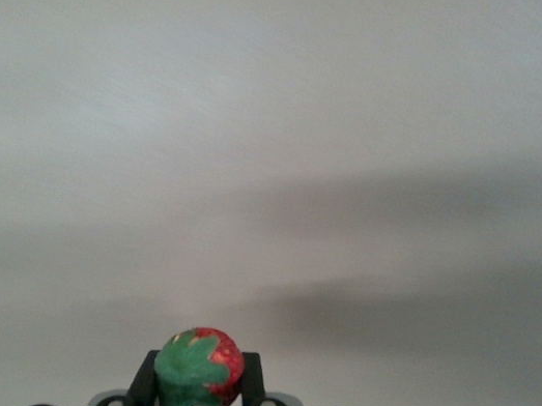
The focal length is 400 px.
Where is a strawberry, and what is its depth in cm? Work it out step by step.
Pixel: (200, 365)
Edges: (157, 381), (242, 368)
Apparent size = sqrt((242 - 157)^2 + (381 - 368)^2) = 86 px
Actual size ≈ 2.8 cm
Distance = focal length * actual size / apparent size = 400 * 2.8 / 86 = 13.0 cm
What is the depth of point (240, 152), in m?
0.23
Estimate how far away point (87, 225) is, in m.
0.25
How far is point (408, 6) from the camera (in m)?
0.20
